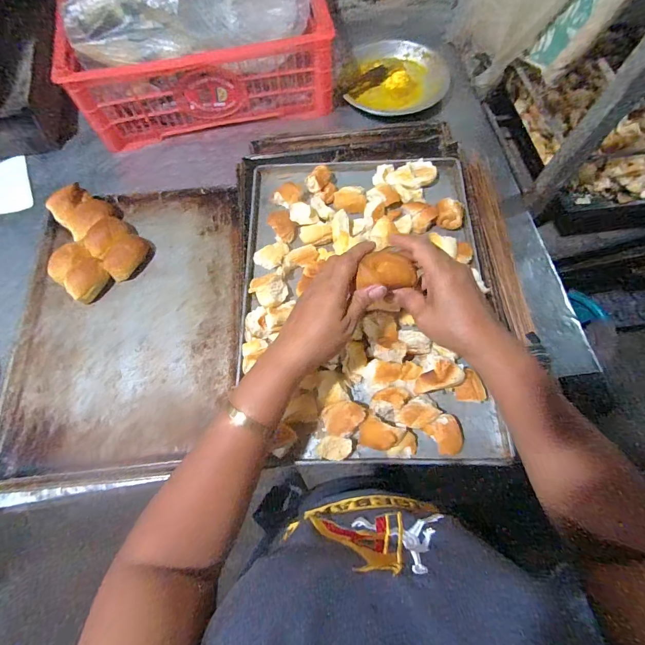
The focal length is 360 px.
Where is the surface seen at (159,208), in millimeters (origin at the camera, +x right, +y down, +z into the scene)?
(-287, -201, 630)

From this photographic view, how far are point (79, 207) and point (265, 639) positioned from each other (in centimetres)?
62.1

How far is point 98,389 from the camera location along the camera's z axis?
0.515 metres

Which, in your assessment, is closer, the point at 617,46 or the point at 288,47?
the point at 617,46

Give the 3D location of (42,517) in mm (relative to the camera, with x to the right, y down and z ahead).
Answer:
(-382, 267, 487)

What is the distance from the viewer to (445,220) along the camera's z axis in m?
0.501

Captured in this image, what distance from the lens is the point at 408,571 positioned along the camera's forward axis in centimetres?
25.0

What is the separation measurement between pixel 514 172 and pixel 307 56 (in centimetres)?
43.3

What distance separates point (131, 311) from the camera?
558 millimetres

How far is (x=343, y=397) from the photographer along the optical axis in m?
0.419

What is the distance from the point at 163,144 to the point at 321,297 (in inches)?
22.28

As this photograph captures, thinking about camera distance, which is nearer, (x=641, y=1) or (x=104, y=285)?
(x=641, y=1)

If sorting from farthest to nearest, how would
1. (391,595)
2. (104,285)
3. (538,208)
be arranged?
(538,208) → (104,285) → (391,595)

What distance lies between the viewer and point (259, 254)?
508 millimetres

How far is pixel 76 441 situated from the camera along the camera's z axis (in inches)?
19.12

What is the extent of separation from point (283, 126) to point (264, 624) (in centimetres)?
75.3

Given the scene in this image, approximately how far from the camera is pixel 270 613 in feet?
0.702

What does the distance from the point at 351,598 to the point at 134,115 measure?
0.751 meters

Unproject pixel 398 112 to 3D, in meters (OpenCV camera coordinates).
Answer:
(0.150, -0.413, 0.701)

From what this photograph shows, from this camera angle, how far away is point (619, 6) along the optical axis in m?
0.385

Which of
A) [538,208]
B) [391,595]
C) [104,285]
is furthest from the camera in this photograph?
[538,208]

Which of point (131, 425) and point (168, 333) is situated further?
point (168, 333)

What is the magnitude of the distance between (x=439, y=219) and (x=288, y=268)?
0.224 metres
